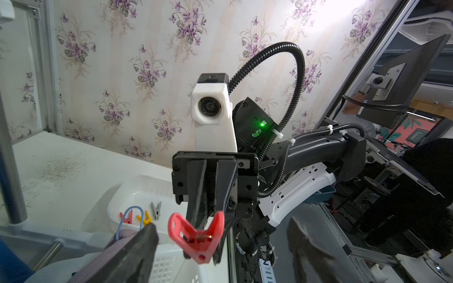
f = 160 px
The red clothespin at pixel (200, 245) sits ten centimetres from the camera.
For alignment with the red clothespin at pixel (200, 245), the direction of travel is left.
